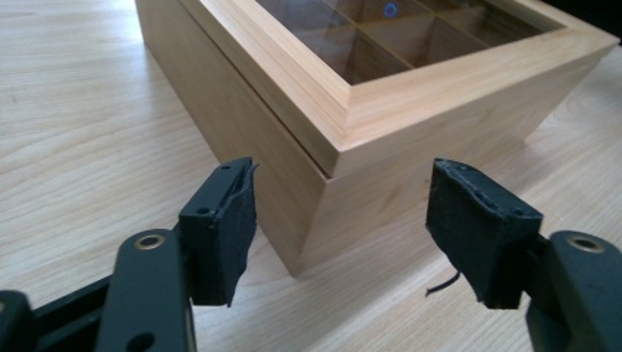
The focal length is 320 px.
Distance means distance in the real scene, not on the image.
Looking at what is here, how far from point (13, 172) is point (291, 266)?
0.490 feet

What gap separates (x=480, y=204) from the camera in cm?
7.5

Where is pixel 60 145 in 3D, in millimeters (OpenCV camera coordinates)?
(-140, -17, 177)

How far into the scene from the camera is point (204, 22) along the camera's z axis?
144 millimetres

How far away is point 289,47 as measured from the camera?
0.127 metres

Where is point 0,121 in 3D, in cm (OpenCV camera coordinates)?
(-17.7, -3.1, 18.0)

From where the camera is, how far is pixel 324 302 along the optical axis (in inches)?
5.92

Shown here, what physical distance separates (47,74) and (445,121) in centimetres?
25.0

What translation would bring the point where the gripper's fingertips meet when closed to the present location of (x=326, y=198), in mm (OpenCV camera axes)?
(-4, 1, 0)

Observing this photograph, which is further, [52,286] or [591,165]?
[591,165]

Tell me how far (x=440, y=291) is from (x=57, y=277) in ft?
0.589

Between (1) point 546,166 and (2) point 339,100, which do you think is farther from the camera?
(1) point 546,166

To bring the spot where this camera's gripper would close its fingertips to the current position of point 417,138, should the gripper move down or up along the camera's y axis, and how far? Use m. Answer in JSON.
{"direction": "up", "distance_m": 0.022}

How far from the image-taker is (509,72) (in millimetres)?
147

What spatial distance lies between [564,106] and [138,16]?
0.396 meters

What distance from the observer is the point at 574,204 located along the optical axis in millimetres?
226

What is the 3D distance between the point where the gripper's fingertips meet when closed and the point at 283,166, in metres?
0.026

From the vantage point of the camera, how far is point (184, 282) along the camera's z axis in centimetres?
5.9

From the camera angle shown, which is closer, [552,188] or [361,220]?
[361,220]

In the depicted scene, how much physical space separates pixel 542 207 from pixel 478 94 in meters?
0.138

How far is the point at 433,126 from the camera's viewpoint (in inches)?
4.83

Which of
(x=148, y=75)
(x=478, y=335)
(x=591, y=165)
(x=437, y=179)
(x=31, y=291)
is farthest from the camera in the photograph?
(x=591, y=165)

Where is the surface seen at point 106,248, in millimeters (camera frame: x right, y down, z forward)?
(-95, 34, 147)

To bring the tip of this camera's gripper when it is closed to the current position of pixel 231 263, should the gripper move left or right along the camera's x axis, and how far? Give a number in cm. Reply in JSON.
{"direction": "left", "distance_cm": 3.0}

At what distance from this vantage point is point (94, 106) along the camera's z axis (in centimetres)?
20.1

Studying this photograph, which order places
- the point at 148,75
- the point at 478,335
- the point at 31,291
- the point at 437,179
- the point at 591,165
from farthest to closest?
the point at 591,165, the point at 148,75, the point at 478,335, the point at 31,291, the point at 437,179

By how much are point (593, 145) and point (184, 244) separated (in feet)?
1.147
